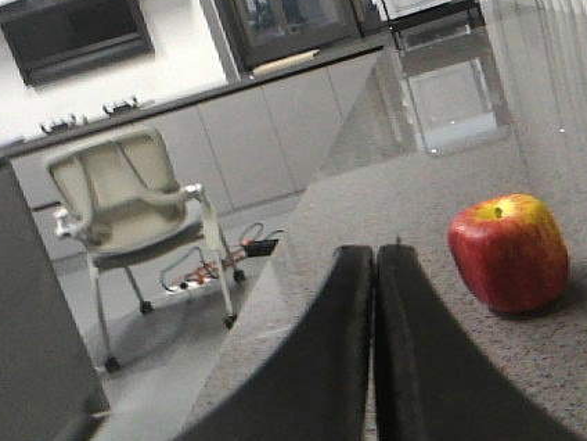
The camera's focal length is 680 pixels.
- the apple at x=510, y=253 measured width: 6.6 cm
